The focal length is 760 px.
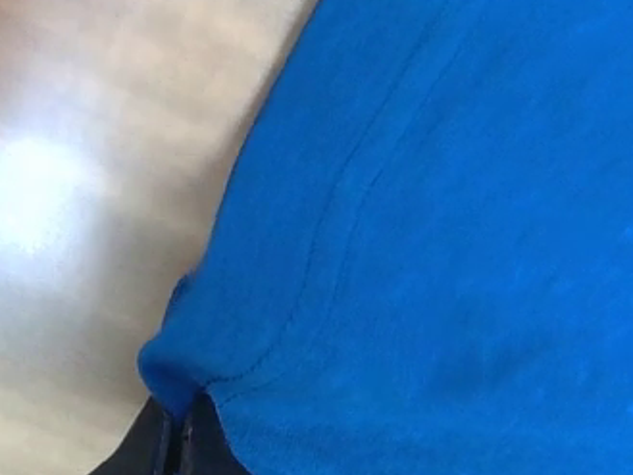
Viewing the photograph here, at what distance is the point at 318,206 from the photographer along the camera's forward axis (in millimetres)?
143

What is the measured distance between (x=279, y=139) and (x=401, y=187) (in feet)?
0.080

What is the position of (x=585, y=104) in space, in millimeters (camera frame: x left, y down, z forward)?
(-47, -23, 144)

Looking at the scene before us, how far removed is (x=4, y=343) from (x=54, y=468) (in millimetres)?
31

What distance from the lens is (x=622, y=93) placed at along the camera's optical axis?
0.144 meters

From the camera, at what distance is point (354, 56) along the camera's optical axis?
13.6cm

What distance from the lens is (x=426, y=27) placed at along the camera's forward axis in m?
0.136

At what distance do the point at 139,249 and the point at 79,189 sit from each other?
0.052 ft

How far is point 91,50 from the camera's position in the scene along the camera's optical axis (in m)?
0.132

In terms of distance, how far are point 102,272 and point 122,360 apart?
0.064 ft

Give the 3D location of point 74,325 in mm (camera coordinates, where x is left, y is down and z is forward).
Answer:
(49, 18, 146)

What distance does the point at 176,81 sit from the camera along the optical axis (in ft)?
0.444

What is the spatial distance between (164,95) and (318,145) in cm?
2.9

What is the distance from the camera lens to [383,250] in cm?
14.7

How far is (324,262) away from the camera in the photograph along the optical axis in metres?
0.147

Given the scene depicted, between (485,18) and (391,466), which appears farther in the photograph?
(391,466)

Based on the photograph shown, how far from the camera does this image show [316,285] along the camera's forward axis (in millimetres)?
148

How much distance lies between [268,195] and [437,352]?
4.7 centimetres

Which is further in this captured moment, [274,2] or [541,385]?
[541,385]

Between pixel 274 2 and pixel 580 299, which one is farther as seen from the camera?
pixel 580 299

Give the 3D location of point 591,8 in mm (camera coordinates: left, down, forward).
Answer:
(-46, -38, 138)
